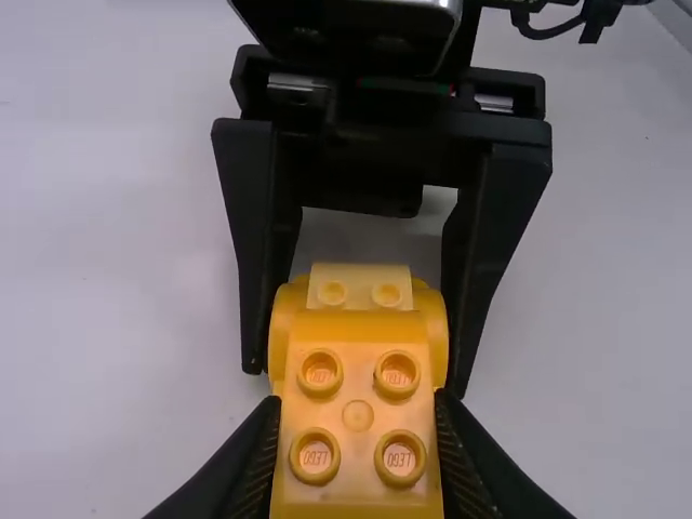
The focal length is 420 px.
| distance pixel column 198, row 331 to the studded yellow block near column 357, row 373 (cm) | 9.3 |
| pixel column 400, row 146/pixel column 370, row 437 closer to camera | pixel column 370, row 437 |
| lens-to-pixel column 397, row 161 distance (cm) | 13.4 |
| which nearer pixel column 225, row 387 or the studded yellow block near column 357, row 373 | studded yellow block near column 357, row 373 |
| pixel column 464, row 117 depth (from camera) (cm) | 12.2 |
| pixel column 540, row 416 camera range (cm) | 14.6 |
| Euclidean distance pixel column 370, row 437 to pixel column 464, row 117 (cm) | 9.1 |
